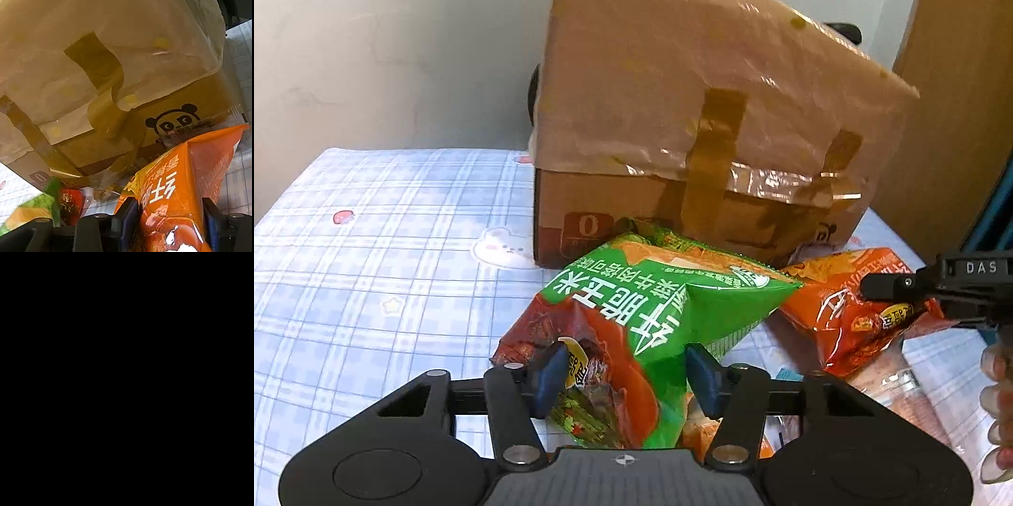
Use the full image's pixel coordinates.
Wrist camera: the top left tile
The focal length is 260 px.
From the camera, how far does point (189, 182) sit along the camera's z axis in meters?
0.116

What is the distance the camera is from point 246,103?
25.7 centimetres

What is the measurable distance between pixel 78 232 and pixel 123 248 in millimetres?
23

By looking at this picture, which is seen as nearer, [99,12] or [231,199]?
[99,12]

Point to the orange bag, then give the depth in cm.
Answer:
[187, 184], 11.5 cm

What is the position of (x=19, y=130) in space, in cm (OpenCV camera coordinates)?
(-11.4, 0.4, 26.7)

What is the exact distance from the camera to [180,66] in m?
0.181

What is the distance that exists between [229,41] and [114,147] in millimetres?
243

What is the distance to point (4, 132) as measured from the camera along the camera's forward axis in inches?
10.82

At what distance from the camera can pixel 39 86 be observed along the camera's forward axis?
0.216 meters

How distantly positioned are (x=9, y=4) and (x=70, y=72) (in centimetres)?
7.1

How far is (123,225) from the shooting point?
0.328 feet

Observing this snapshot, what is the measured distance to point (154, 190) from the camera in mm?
127

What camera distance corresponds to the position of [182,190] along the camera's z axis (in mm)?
114

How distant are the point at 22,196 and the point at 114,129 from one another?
318 millimetres

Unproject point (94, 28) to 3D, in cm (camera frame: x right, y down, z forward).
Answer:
(-2.3, -6.5, 17.0)

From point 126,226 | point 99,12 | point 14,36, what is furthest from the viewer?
point 14,36

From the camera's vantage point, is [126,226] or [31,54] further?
[31,54]
